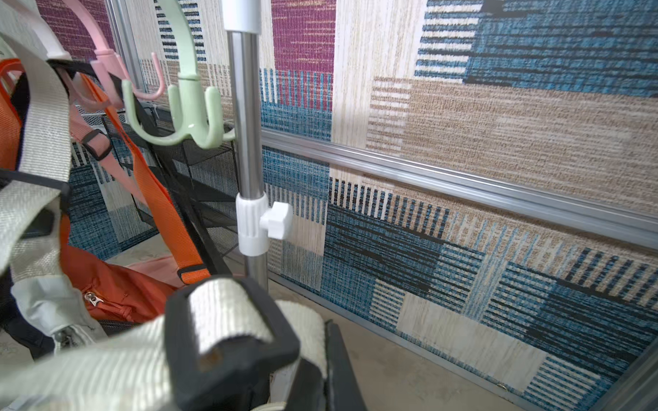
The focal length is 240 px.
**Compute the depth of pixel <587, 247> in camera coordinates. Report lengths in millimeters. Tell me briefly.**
The depth of pixel <587, 247> is 372 mm.

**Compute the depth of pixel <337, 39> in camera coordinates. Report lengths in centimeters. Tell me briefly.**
Relative to the camera, pixel <337, 39> sits at a depth of 41.6 cm.

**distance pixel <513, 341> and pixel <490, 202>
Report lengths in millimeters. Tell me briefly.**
Measured point to point, pixel <513, 341> and pixel <490, 202> are 301 mm apart.

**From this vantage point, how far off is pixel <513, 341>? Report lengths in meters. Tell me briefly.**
The range from the camera to pixel <513, 341> is 0.476 m.

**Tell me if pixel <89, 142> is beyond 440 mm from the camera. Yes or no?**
no

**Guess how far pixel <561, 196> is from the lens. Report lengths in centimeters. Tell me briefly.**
Pixel <561, 196> appears at a camera distance of 32.8 cm.

